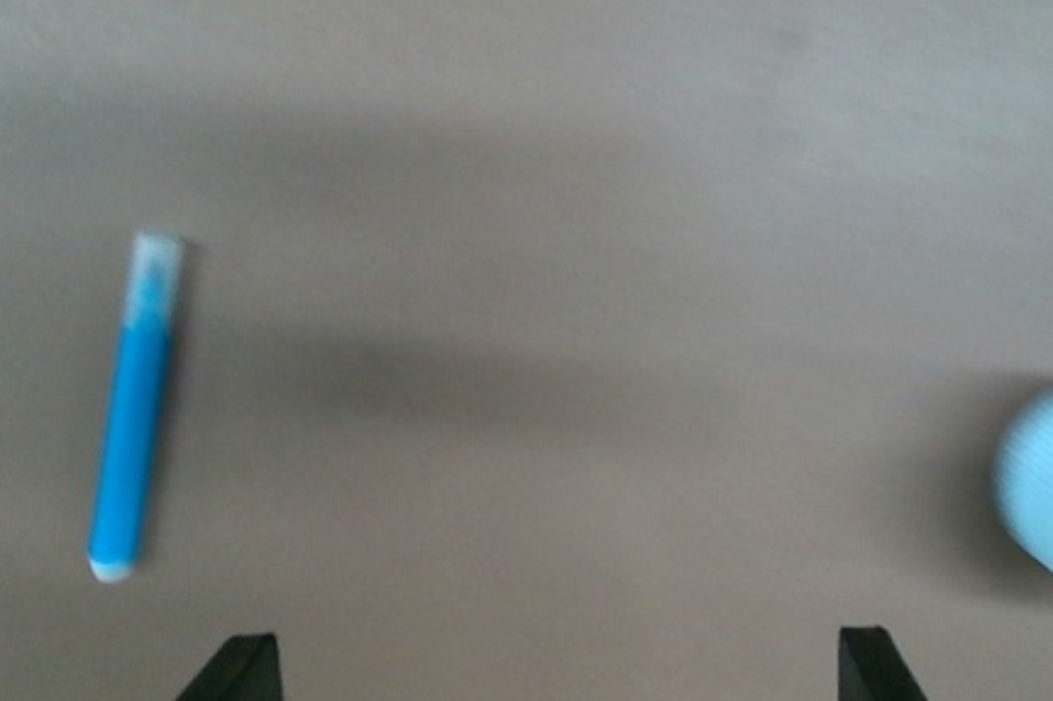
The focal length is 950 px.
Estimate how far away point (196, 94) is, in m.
0.33
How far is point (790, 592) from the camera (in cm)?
36.5
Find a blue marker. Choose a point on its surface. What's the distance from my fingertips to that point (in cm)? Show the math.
Where the fingertips would meet: at (561, 646), depth: about 16.4 cm
Blue marker: at (135, 409), depth: about 34.0 cm
Forward = object depth - fingertip depth = 34.0 - 16.4 = 17.6 cm
Right of the fingertips: about -16.6 cm
Down from the fingertips: about -2.1 cm
Distance = sqrt(forward^2 + right^2 + down^2) = sqrt(17.6^2 + (-16.6)^2 + (-2.1)^2) = 24.3 cm
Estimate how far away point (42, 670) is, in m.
0.37
